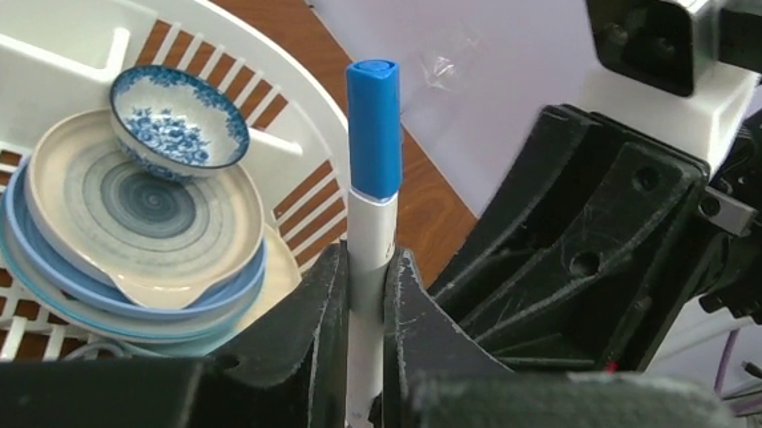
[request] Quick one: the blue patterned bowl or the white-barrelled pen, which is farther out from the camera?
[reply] the blue patterned bowl
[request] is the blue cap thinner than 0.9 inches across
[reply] yes
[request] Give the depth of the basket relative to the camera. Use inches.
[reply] 20 inches
